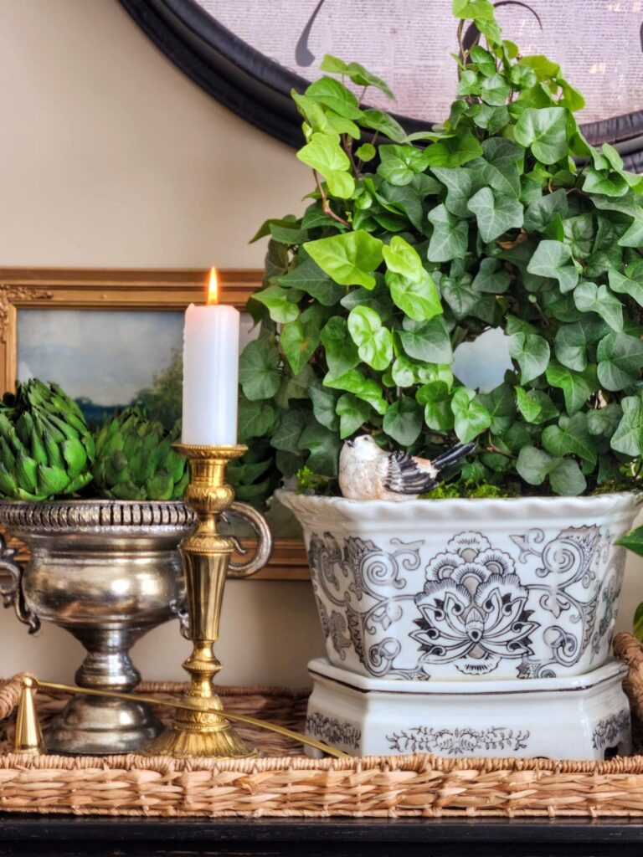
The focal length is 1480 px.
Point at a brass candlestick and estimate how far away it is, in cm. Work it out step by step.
Position in the image: (207, 606)
Edges: (199, 755), (219, 447)
Apparent size = sqrt((219 - 199)**2 + (755 - 447)**2) = 309 px
Physical size ~ 25.1 cm
Depth = focal length * physical size / apparent size = 1480 * 25.1 / 309 = 120.2 cm
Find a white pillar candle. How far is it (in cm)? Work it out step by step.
Position in the image: (210, 372)
Edges: (208, 444), (213, 269)
Apparent size = sqrt((213 - 208)**2 + (444 - 269)**2) = 175 px
Physical size ~ 14.2 cm
Depth = focal length * physical size / apparent size = 1480 * 14.2 / 175 = 120.1 cm
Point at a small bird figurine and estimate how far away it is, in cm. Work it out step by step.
Position in the image: (389, 470)
Edges: (340, 472), (473, 449)
Apparent size = sqrt((473 - 340)**2 + (472 - 449)**2) = 135 px
Physical size ~ 10.8 cm
Depth = focal length * physical size / apparent size = 1480 * 10.8 / 135 = 118.4 cm
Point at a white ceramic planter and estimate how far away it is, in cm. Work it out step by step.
Position in the image: (472, 715)
Edges: (308, 712), (630, 720)
Apparent size = sqrt((630 - 308)**2 + (720 - 712)**2) = 322 px
Physical size ~ 25.7 cm
Depth = focal length * physical size / apparent size = 1480 * 25.7 / 322 = 118.1 cm
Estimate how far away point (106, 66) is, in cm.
150.8
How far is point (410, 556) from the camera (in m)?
1.17
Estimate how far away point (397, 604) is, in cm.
117.4
